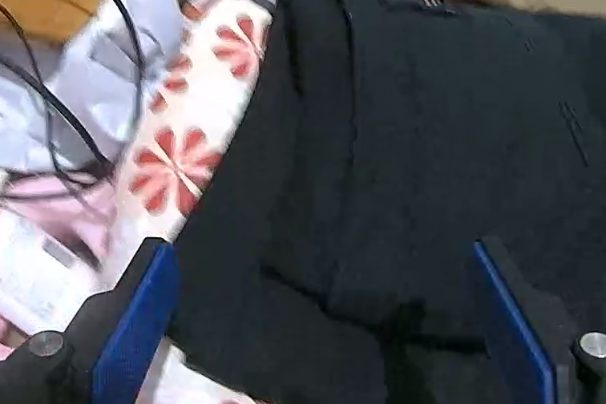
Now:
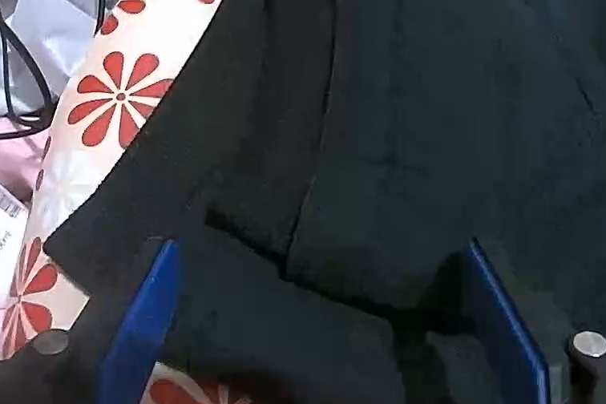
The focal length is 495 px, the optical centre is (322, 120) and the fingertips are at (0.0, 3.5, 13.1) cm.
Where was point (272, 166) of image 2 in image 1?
[310, 220]
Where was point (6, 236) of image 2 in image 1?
[64, 285]
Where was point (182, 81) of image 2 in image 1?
[226, 152]
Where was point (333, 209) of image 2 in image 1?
[365, 253]
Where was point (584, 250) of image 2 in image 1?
[594, 270]
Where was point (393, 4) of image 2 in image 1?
[404, 75]
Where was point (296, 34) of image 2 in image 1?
[323, 108]
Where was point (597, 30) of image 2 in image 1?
[593, 77]
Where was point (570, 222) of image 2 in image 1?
[578, 246]
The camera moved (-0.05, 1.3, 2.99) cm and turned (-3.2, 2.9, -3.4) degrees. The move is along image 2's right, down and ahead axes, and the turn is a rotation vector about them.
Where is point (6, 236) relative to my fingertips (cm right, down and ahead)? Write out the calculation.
Match in image 1: (64, 285)
Lens distortion: too large to triangulate
Estimated depth ≈ 24.5 cm
Right of the camera ≈ -18.8 cm
Down from the camera ≈ 6.9 cm
From the fingertips = (right, down, depth) − fingertips = (-18.8, 6.9, 24.5) − (0.0, 3.5, 13.1) = (-18.8, 3.4, 11.4) cm
Between the fingers? no
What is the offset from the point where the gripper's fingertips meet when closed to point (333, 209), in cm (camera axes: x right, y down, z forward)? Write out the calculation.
Match in image 1: (365, 253)
Lens distortion: too large to triangulate
Estimated depth ≈ 13.6 cm
Right of the camera = (x − centre x) × depth / focal length = (333 − 322) × 13.6 / 495 = 0.3 cm
Down from the camera = (y − centre y) × depth / focal length = (209 − 120) × 13.6 / 495 = 2.4 cm
From the fingertips = (right, down, depth) − fingertips = (0.3, 2.4, 13.6) − (0.0, 3.5, 13.1) = (0.3, -1.1, 0.5) cm
Between the fingers? maybe
